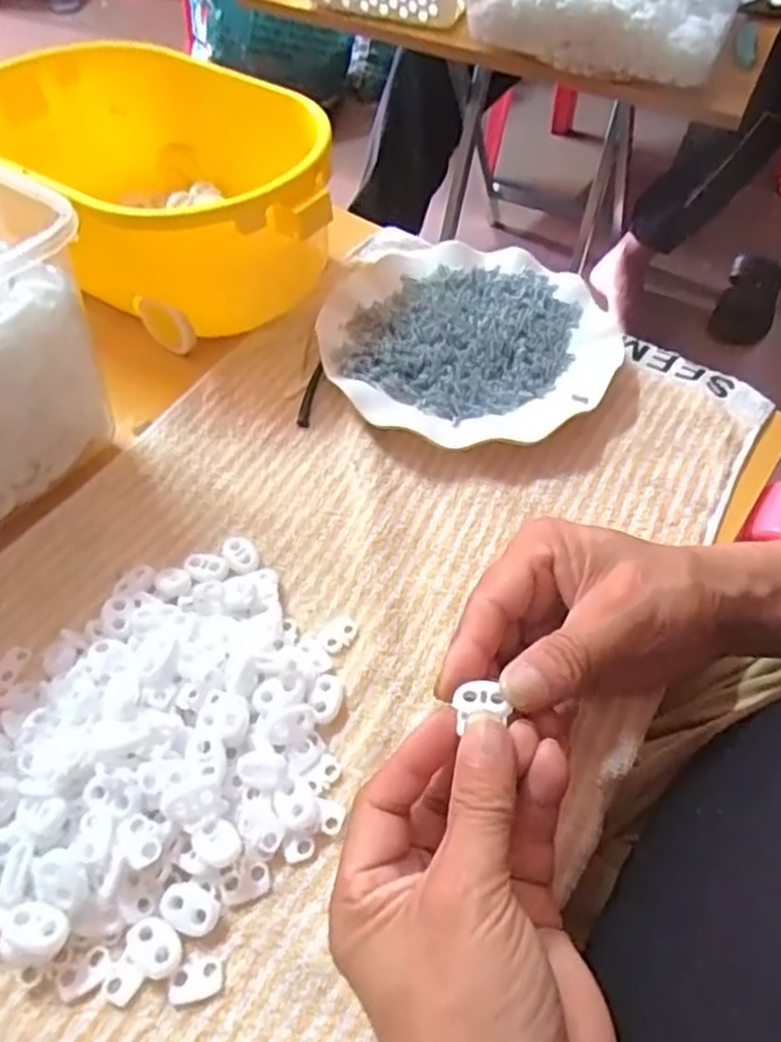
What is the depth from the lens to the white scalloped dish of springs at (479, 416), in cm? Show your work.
Edge pixels: (315, 337), (623, 337)
Actual size across the line of sight: about 20.1 cm
Apparent size = 623 - 315 = 308 px
Focal length: about 720 px
Distance = focal length * actual size / apparent size = 720 * 20.1 / 308 = 47.0 cm
